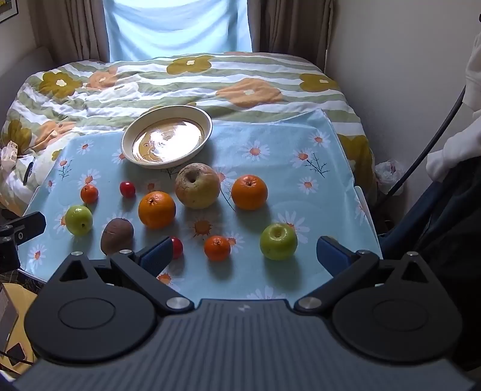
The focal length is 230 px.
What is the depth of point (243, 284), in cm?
28.8
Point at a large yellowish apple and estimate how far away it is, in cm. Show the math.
Position in the image: (197, 183)
Edges: (197, 162), (197, 208)
Size in the image = 208 - 162 = 46 px
Real size: about 7.0 cm
Depth = focal length * real size / size in the image = 230 * 7.0 / 46 = 35.0 cm
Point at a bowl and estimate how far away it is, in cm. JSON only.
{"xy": [166, 136], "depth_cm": 46.8}
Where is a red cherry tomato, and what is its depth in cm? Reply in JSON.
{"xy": [127, 189], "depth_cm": 36.0}
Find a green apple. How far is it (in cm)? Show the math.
Position in the image: (278, 243)
Edges: (259, 241), (297, 241)
Size in the image = 297 - 259 = 38 px
Real size: about 5.0 cm
Depth = focal length * real size / size in the image = 230 * 5.0 / 38 = 30.3 cm
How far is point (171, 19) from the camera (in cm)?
124.7
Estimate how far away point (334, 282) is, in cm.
6.6
